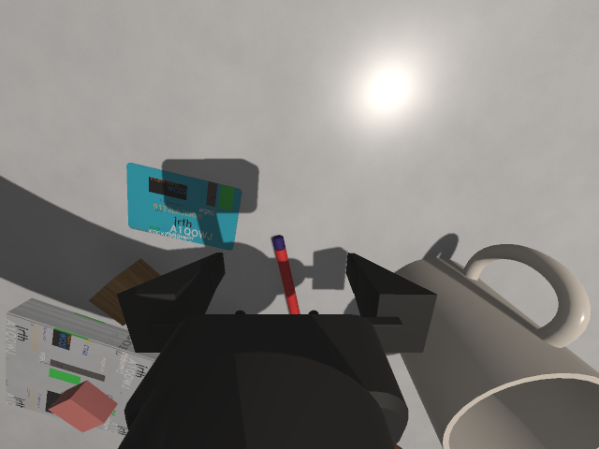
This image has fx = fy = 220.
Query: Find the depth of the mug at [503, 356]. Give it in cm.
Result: 10.6
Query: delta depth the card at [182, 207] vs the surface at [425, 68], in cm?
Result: 3.4
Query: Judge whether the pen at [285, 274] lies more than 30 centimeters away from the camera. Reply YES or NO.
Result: NO
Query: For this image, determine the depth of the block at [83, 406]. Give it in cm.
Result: 21.0
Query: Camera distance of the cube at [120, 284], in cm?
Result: 16.6
